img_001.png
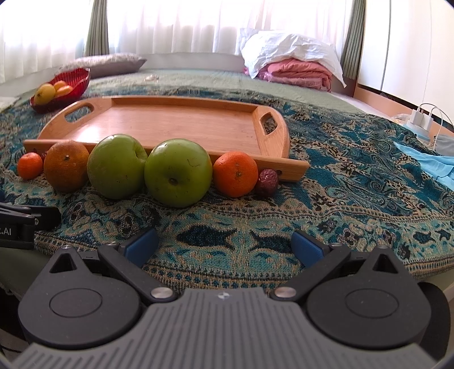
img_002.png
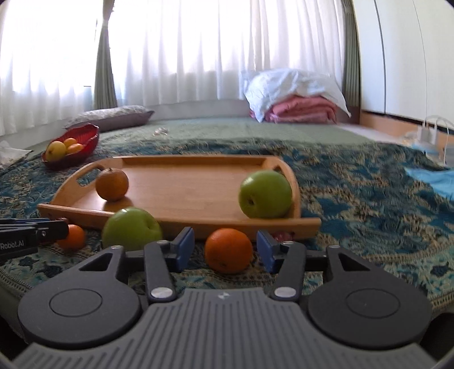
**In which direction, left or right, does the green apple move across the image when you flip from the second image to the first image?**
left

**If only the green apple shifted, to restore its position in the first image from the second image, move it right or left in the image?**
left

